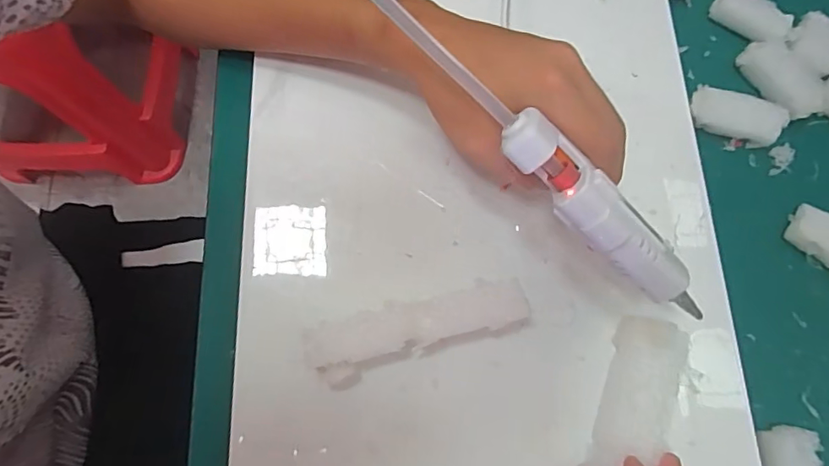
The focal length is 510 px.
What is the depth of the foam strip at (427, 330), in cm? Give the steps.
Endpoints: (308, 364), (520, 288)
True size ≈ 13.1 cm
Size in the image = √((520 − 308)² + (364 − 288)²) = 225 px
Distance from the camera = focal length × true size ÷ size in the image = 510 × 13.1 ÷ 225 = 29.7 cm
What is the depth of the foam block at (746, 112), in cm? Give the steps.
Endpoints: (690, 99), (782, 131)
True size ≈ 6.7 cm
Size in the image = √((782 − 690)² + (131 − 99)²) = 97 px
Distance from the camera = focal length × true size ÷ size in the image = 510 × 6.7 ÷ 97 = 35.2 cm
